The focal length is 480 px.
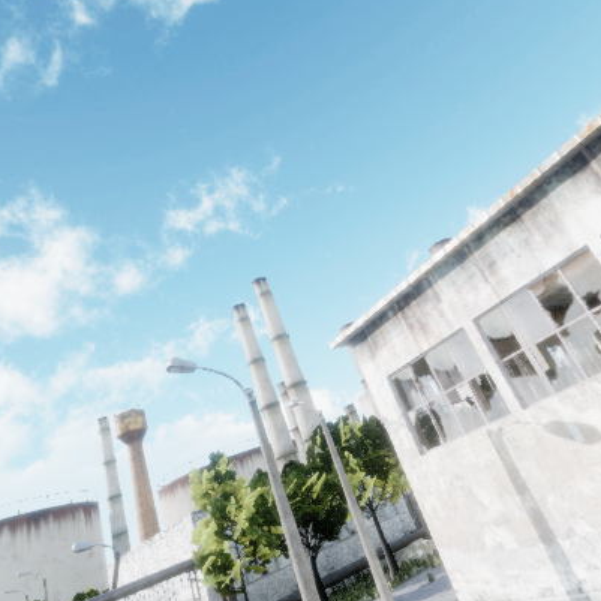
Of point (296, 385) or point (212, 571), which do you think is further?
point (296, 385)

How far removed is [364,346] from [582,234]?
8.31 m

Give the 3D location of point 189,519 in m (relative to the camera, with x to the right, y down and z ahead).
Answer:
(-7.54, 14.61, 34.57)

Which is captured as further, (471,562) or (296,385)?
(296,385)

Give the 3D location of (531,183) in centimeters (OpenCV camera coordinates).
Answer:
(574, -295, 1166)

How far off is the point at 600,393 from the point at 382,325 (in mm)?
6869

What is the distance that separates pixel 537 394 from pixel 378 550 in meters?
22.6

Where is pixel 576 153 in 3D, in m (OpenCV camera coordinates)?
(6.55, -3.53, 11.08)

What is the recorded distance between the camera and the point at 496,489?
13772mm

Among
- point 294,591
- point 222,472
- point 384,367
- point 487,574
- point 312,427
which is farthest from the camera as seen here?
point 312,427

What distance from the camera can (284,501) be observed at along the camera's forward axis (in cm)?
1445

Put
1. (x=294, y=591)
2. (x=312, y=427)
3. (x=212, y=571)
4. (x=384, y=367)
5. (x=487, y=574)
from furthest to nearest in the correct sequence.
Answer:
(x=312, y=427) → (x=294, y=591) → (x=212, y=571) → (x=384, y=367) → (x=487, y=574)

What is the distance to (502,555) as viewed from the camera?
1383cm

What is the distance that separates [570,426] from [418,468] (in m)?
5.35

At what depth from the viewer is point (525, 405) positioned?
42.7ft

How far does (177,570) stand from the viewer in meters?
30.5

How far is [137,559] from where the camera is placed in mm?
44737

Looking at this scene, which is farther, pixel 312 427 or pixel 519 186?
pixel 312 427

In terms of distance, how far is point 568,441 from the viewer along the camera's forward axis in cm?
1204

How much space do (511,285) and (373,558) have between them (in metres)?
14.0

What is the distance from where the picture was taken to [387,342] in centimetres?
1665

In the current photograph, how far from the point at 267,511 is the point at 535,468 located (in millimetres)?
20109

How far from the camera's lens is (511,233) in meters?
12.6
